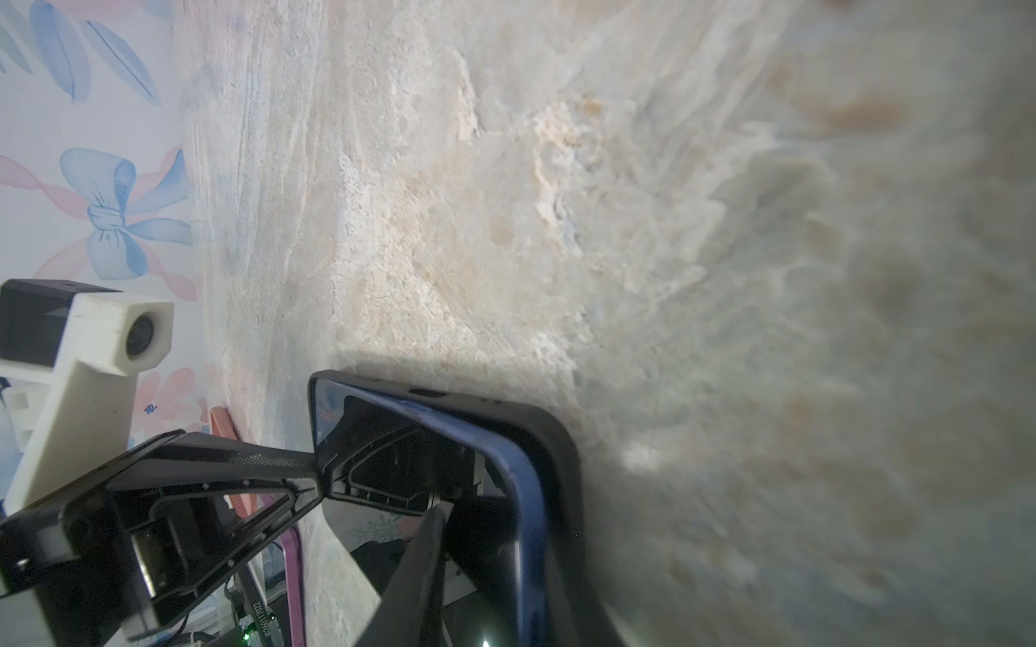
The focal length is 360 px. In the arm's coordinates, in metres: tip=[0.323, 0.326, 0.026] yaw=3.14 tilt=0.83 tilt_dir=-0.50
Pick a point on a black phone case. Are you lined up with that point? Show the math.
Black phone case: at (560, 448)
Going straight down, the gripper lands at: (507, 517)
Offset right in the image ≈ 0.016 m
Offset up in the image ≈ 0.023 m
Image right, in the arm's axes = (cos(yaw), sin(yaw)) = (cos(3.14), sin(3.14)) = (-1.000, 0.002)
Image up, in the arm's axes = (-sin(yaw), cos(yaw)) = (-0.002, -1.000)
Move = offset right × image right + offset up × image up = 0.016 × (-1.000, 0.002) + 0.023 × (-0.002, -1.000) = (-0.016, -0.023) m
Goal = tip + move = (0.323, 0.326) + (-0.016, -0.023) = (0.307, 0.303) m
Length of the move = √((-0.016)² + (-0.023)²) = 0.028 m
Lined up (within 0.02 m)? 0.028 ≥ 0.02, so no
